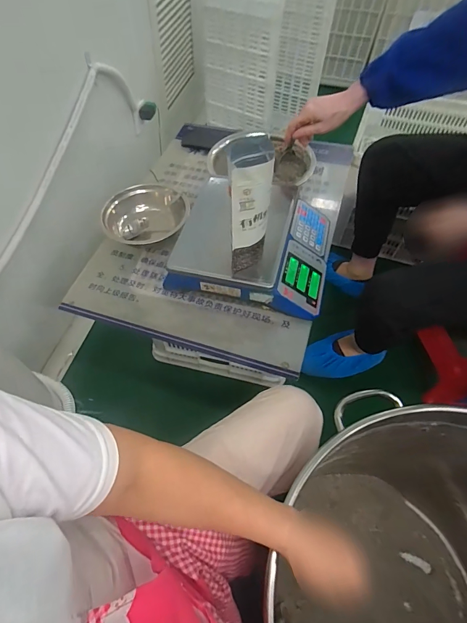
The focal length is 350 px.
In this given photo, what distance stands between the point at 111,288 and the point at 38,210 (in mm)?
295

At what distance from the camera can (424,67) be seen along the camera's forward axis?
69.7cm

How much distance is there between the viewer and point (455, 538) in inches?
33.64

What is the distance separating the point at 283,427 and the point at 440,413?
22.2 centimetres

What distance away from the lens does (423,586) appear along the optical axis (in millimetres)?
809

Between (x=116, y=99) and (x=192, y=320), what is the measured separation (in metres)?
0.78

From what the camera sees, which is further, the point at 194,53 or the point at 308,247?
the point at 194,53

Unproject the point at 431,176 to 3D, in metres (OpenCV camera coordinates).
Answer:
(0.466, -0.319, 0.902)

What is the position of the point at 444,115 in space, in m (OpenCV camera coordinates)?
(0.752, -0.704, 1.380)

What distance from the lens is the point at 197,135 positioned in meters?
1.13

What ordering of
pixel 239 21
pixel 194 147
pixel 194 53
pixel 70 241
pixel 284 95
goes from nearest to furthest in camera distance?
pixel 70 241, pixel 194 147, pixel 239 21, pixel 194 53, pixel 284 95

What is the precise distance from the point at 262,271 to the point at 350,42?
191.1 cm

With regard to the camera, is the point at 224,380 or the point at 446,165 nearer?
the point at 446,165

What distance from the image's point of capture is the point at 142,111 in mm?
1235

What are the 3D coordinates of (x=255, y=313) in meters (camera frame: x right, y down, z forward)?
(0.042, 0.007, 0.770)

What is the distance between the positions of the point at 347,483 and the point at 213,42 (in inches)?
60.95

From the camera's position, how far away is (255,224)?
23.64 inches

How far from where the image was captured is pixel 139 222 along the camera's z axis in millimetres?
899

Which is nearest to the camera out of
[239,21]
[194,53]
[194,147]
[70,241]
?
[70,241]

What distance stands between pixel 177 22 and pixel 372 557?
191.5cm

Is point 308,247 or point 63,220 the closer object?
point 308,247

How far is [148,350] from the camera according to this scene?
1.10 m

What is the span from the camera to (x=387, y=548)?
32.83 inches
